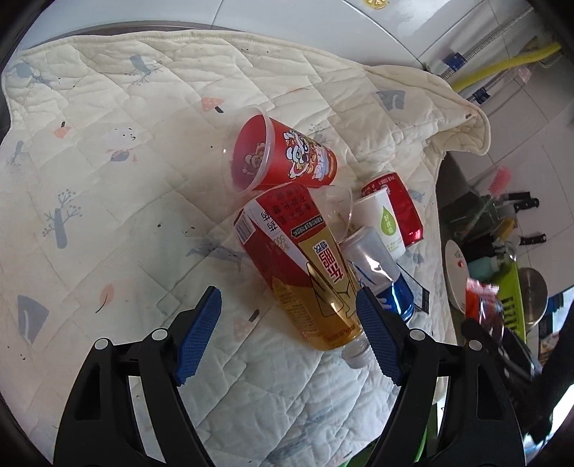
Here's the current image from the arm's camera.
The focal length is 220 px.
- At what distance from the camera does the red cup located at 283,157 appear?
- I'd estimate 0.19 m.
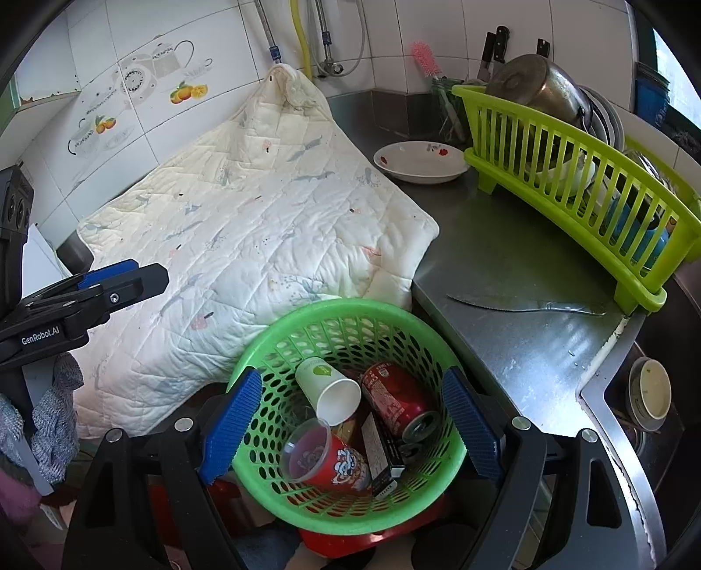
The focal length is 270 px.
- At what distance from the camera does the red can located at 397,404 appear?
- I'd estimate 0.30 m.
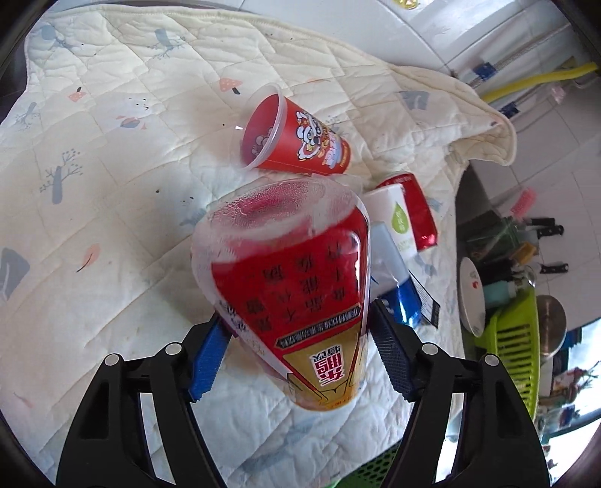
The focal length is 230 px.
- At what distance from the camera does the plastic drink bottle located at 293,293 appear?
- I'd estimate 0.08 m.
